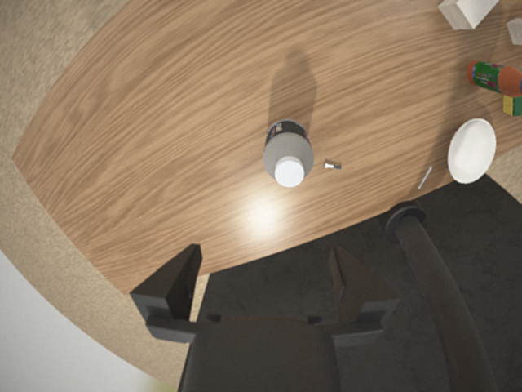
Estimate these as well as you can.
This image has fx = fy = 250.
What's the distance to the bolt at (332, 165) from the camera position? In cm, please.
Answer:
About 36.9 cm.
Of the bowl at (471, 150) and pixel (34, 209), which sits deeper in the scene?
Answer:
The farther one is pixel (34, 209).
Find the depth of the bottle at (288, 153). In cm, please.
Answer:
Estimated at 26.2 cm.
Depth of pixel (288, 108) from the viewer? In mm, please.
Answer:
I'd estimate 336 mm.
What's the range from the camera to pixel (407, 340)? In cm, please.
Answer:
That's 45.7 cm.
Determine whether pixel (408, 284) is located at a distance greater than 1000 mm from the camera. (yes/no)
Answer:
No.
